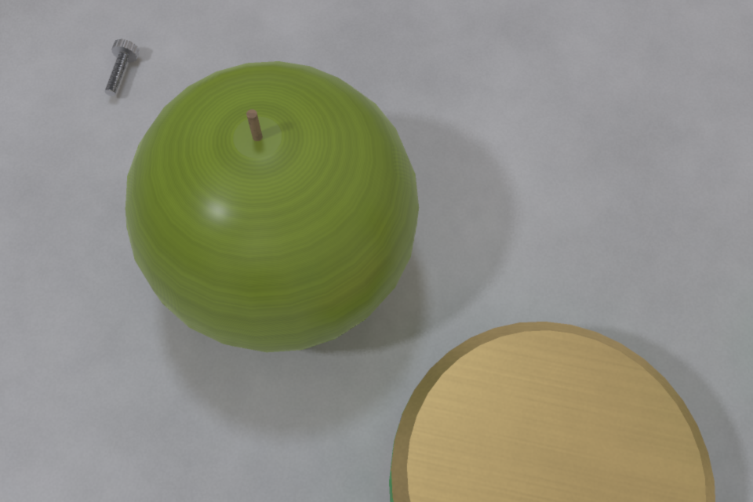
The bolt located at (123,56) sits 29.2 cm from the camera.
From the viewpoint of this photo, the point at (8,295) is 26.0 cm away.
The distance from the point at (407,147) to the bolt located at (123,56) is 11.1 cm.
